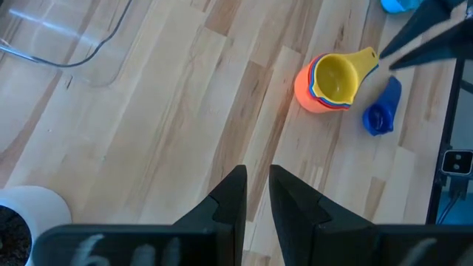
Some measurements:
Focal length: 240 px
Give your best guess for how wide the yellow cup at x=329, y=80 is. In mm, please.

101 millimetres.

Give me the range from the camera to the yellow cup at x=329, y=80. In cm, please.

36.2 centimetres.

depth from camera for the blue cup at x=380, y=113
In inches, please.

16.3 inches.

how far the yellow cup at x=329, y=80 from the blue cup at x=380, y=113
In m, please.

0.130 metres.

